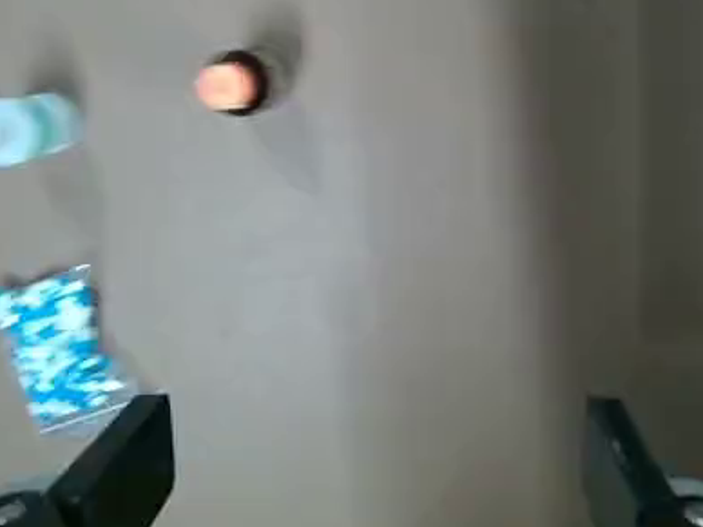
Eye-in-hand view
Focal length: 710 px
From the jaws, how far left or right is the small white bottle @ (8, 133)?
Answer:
left by 10.7 inches
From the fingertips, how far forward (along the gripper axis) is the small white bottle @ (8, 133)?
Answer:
12.3 inches
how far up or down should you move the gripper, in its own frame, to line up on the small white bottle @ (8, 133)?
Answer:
up by 1.7 inches
